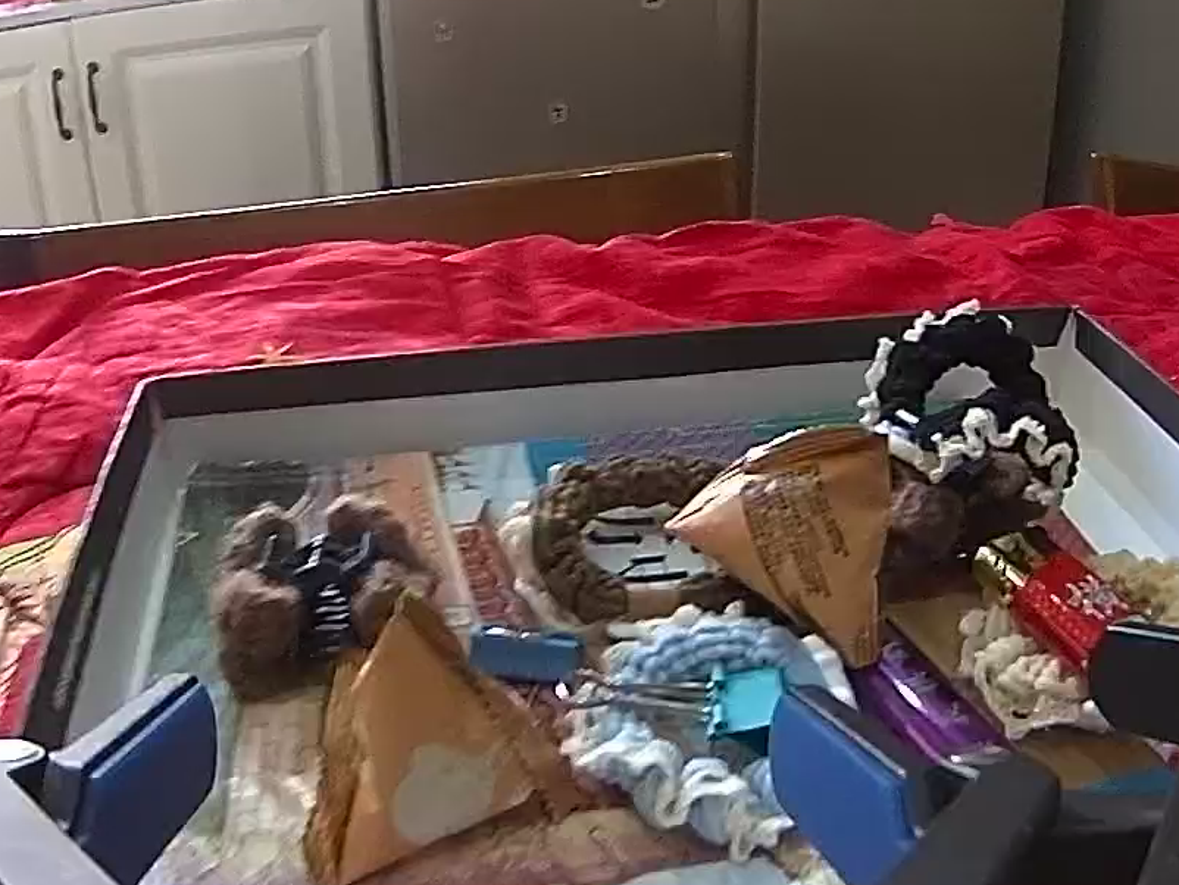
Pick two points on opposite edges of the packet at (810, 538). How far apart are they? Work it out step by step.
Real span ≈ 4.5 cm
Opposite edges: (766, 598), (884, 440)
Span in the image = √((884 - 766)² + (598 - 440)²) = 197 px
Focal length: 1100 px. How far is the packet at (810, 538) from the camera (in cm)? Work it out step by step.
Depth = focal length × real span / span in the image = 1100 × 4.5 / 197 = 25.1 cm
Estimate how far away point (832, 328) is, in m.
0.346
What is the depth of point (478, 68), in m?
1.253
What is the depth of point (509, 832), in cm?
21.7
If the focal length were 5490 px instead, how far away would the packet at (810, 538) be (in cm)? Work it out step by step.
Depth = focal length × real span / span in the image = 5490 × 4.5 / 197 = 125.4 cm
